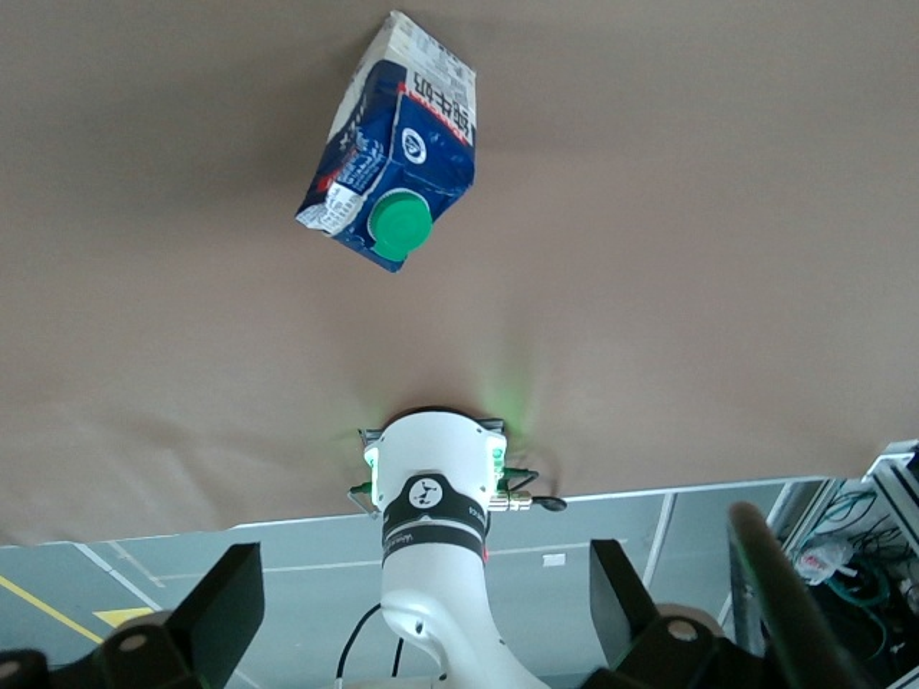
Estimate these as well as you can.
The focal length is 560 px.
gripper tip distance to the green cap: 175 mm
